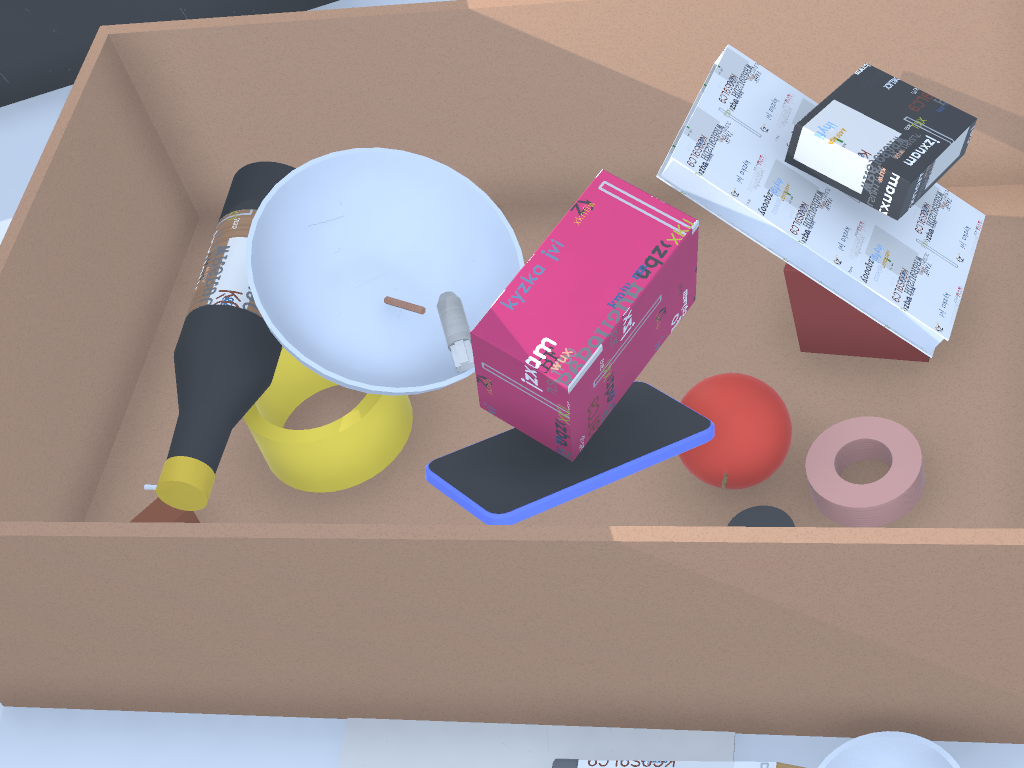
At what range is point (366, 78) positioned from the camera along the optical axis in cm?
132.5

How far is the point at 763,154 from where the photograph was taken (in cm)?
114.2

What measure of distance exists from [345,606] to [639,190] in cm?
26.3

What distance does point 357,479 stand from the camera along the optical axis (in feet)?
4.135

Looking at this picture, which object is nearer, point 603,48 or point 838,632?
point 838,632

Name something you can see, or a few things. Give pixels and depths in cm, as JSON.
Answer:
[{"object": "book", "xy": [816, 215], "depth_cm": 113.1}]

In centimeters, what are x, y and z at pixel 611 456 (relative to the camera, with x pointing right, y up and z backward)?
(5.3, -3.8, -111.1)

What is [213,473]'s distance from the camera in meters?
1.195

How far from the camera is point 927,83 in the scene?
4.079 feet

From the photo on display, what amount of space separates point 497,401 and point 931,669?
263mm

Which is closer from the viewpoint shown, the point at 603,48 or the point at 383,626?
the point at 383,626

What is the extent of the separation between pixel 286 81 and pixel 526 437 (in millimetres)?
338

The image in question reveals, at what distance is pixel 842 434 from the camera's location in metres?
1.175

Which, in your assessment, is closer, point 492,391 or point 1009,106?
point 492,391

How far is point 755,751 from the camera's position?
1084mm

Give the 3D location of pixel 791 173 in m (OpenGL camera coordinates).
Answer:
(0.152, 0.114, -1.143)

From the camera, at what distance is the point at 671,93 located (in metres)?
1.287
